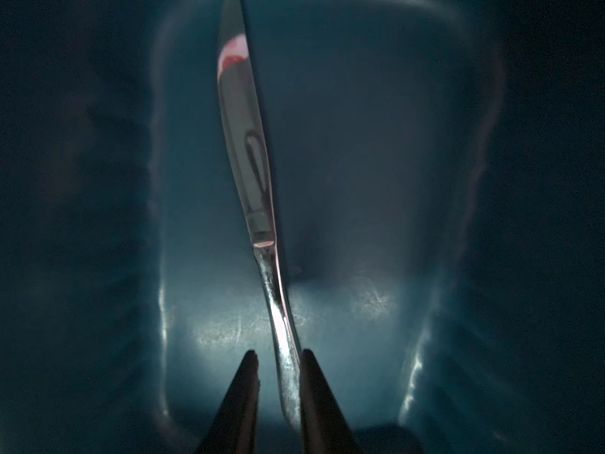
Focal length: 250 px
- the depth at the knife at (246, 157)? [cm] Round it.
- About 11 cm.
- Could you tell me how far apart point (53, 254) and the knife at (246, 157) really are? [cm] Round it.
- About 7 cm.
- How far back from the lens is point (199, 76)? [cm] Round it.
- About 10 cm.
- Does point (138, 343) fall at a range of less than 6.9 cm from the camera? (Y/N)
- N.
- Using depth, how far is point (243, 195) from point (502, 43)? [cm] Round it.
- About 11 cm.
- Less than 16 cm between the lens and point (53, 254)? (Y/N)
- Y.
